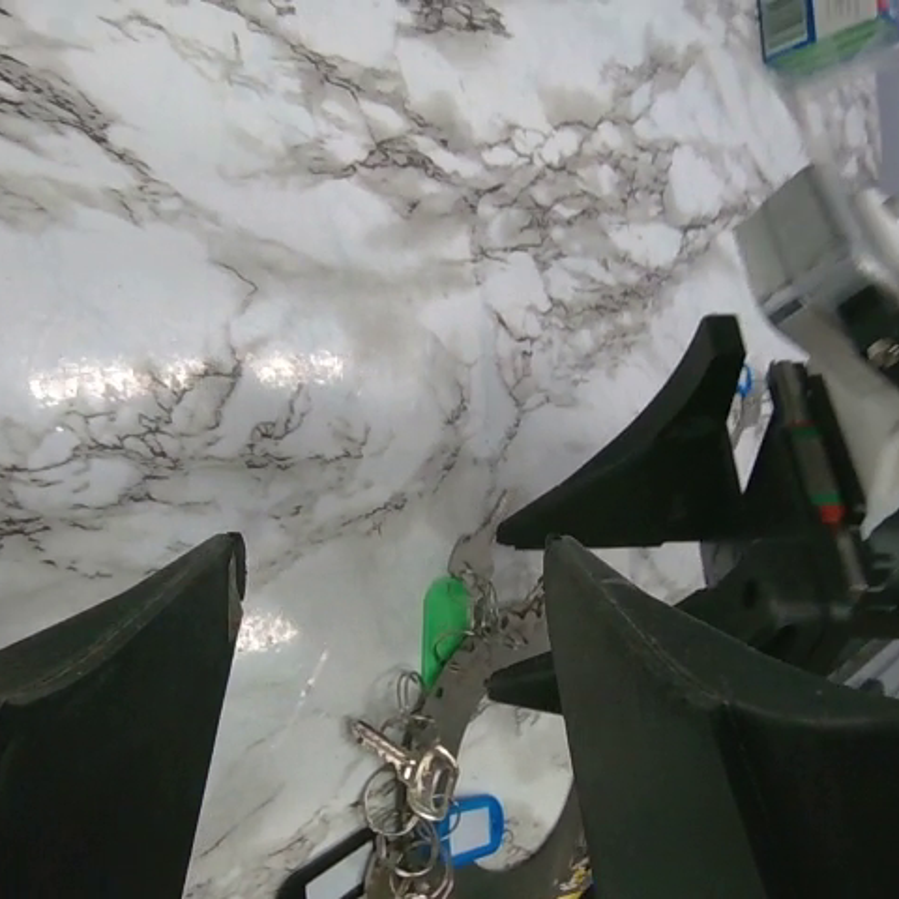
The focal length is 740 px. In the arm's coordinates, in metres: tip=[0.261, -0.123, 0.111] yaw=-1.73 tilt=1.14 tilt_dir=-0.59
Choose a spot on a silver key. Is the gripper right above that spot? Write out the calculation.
Silver key: at (427, 772)
Where the gripper would land: (183, 544)
Error right in the picture ≈ 0.097 m
Error up in the picture ≈ -0.089 m
Picture right, in the arm's axes = (cos(yaw), sin(yaw)) = (cos(-1.73), sin(-1.73)) = (-0.159, -0.987)
Picture up, in the arm's axes = (-sin(yaw), cos(yaw)) = (0.987, -0.159)
Move = error right × picture right + error up × picture up = 0.097 × (-0.159, -0.987) + (-0.089) × (0.987, -0.159) = (-0.103, -0.082) m
Target = tip + move = (0.261, -0.123) + (-0.103, -0.082) = (0.158, -0.205) m
Length of the move = √((-0.103)² + (-0.082)²) = 0.132 m
Lined up (within 0.02 m)? 0.132 ≥ 0.02, so no
